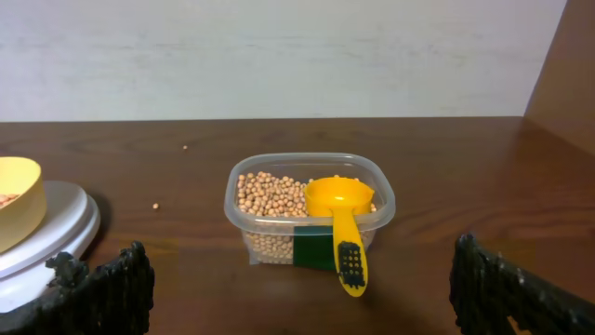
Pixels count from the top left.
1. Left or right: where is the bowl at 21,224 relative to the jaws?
left
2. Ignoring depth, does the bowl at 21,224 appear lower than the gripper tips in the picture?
no
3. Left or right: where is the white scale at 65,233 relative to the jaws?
left
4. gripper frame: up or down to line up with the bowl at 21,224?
down
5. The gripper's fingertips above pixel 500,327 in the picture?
yes
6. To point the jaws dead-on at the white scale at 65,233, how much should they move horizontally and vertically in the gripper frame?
22.5 cm to the left, 11.0 cm down
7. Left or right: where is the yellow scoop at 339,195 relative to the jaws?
right
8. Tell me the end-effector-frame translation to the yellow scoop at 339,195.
4.6 cm to the right, 8.9 cm down, 20.3 cm forward
